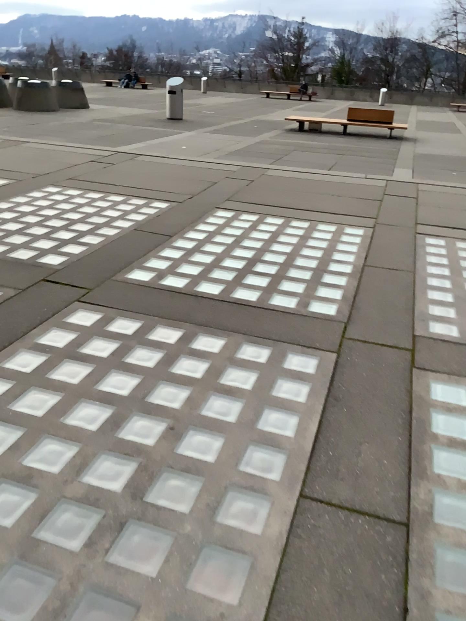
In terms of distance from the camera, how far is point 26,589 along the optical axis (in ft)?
5.08

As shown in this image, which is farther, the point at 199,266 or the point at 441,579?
the point at 199,266

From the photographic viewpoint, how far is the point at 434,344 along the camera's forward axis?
3.03 metres

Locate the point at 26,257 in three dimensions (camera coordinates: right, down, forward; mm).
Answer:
(-1609, -365, 4055)

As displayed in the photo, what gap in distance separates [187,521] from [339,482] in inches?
23.9

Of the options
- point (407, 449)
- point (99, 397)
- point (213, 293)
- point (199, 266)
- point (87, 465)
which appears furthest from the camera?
point (199, 266)

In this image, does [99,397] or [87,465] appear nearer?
[87,465]

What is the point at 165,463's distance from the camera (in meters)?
2.05

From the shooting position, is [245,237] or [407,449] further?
[245,237]

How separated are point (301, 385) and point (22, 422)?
4.30 ft

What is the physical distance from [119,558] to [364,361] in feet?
5.55

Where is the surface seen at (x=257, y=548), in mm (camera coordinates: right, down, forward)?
(83, 808, 1710)

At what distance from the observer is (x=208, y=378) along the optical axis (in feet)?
8.69

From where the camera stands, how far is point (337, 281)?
3.88 m

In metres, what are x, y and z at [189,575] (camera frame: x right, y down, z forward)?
(-0.13, 0.84, 1.61)

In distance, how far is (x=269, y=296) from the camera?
11.7ft

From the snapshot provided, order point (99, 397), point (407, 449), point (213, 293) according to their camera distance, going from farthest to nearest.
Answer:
point (213, 293)
point (99, 397)
point (407, 449)

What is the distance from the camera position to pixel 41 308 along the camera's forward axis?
3.25 m

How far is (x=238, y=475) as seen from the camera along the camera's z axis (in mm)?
2012

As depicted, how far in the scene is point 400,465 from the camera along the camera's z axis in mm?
2104

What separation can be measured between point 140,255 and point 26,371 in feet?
5.80

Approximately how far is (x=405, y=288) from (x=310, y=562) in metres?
2.56

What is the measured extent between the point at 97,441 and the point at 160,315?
1.20 m
